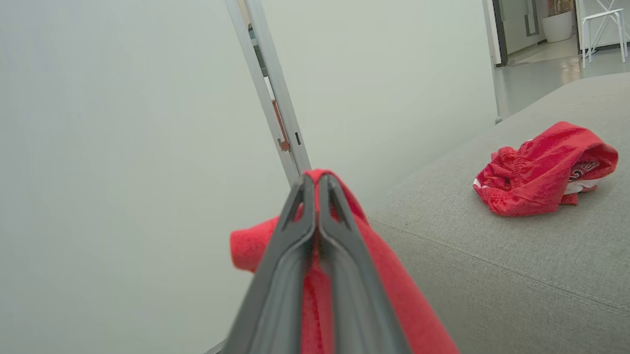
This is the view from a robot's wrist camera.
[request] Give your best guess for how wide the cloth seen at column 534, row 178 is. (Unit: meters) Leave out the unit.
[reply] 0.097
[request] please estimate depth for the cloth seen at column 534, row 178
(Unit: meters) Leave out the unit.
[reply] 0.424
